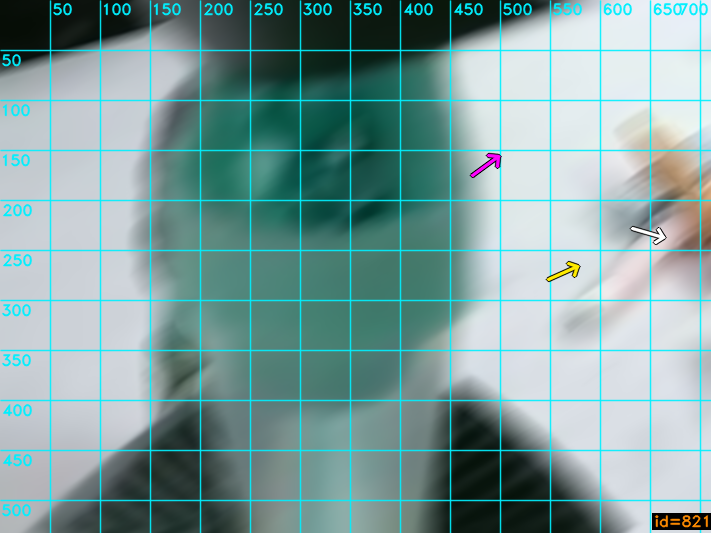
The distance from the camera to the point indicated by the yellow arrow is 0.30 m.
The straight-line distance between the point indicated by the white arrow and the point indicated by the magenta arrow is 0.06 m.
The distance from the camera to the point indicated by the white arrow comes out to 0.29 m.
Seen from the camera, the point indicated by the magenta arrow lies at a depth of 0.32 m.
